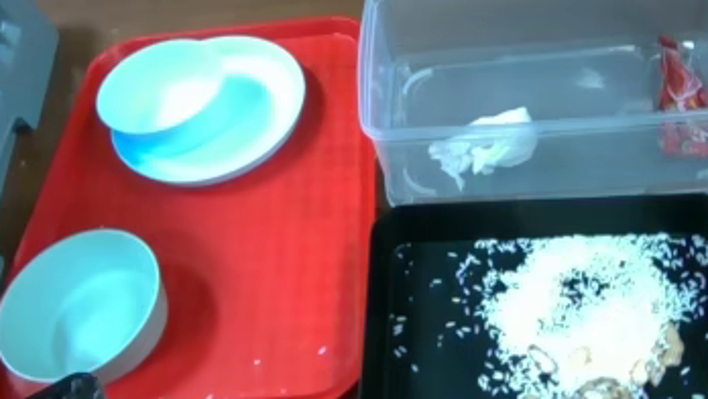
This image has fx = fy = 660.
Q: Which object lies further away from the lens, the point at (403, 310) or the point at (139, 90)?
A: Of the two, the point at (403, 310) and the point at (139, 90), the farther is the point at (139, 90).
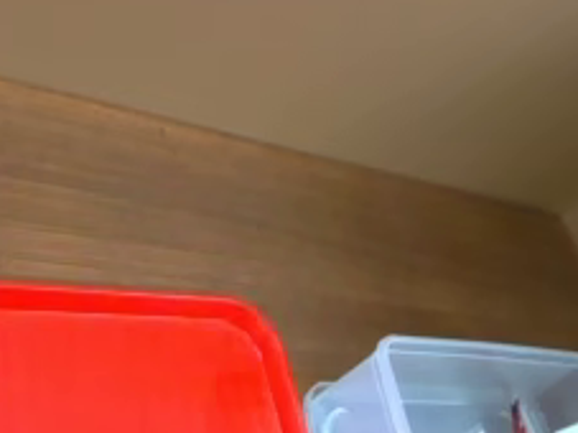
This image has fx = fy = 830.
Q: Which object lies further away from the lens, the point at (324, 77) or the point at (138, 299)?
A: Of the two, the point at (324, 77) and the point at (138, 299), the farther is the point at (324, 77).
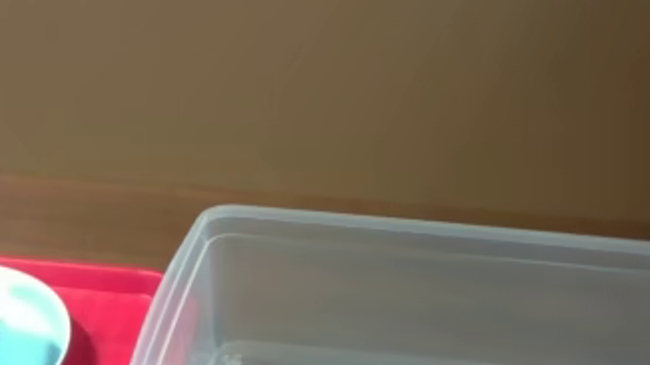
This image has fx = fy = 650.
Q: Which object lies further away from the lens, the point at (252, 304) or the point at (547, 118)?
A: Of the two, the point at (252, 304) and the point at (547, 118), the farther is the point at (547, 118).
